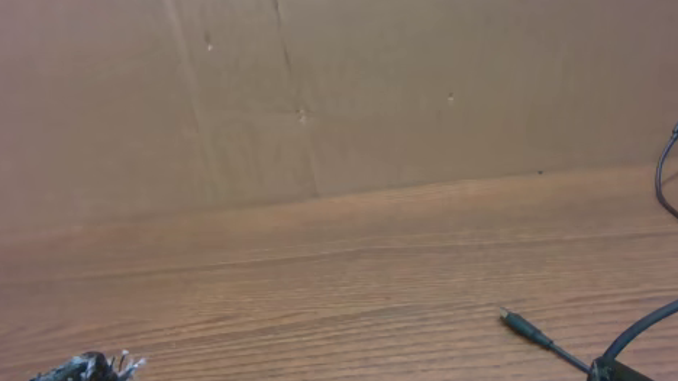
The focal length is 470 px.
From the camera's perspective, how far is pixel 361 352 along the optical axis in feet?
1.188

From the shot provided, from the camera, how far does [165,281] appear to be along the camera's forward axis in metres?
0.526

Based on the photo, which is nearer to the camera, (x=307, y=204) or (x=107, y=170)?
(x=307, y=204)

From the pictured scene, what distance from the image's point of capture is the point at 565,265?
1.329 feet

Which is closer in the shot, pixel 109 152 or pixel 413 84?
pixel 413 84

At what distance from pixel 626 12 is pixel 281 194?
47.0cm

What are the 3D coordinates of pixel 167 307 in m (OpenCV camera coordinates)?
(-0.172, 0.118, 0.475)

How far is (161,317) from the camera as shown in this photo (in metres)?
0.461

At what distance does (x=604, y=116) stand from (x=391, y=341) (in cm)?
38.9

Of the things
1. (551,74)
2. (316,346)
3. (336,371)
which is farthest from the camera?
(551,74)

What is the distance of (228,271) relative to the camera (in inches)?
20.41

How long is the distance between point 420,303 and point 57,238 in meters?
0.578

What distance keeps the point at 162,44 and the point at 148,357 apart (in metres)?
0.393

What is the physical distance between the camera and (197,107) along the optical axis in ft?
2.091

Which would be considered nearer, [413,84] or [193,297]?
[193,297]

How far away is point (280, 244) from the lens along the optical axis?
55.1cm

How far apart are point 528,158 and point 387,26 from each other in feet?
0.779

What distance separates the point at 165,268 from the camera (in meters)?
0.551

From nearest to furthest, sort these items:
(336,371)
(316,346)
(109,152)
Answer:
(336,371)
(316,346)
(109,152)

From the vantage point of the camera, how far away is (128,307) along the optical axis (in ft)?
1.611

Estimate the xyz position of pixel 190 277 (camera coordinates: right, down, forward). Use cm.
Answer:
(-16.3, 9.6, 52.2)

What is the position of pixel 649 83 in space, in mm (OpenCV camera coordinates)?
(356, -123, 525)

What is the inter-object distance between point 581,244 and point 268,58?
41.5 centimetres
